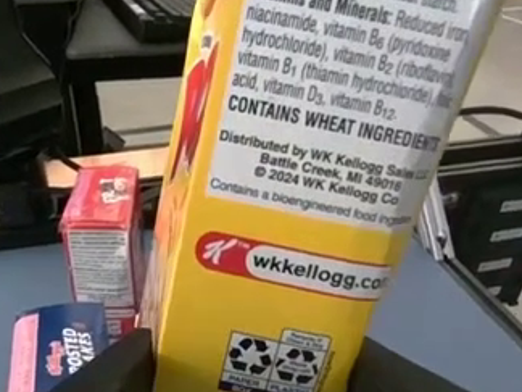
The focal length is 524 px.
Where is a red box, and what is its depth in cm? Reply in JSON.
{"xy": [104, 241], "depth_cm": 30.6}
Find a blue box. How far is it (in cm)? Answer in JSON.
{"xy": [55, 354], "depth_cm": 21.6}
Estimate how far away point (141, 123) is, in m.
2.540
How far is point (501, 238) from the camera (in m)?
0.603
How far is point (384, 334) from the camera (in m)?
0.394
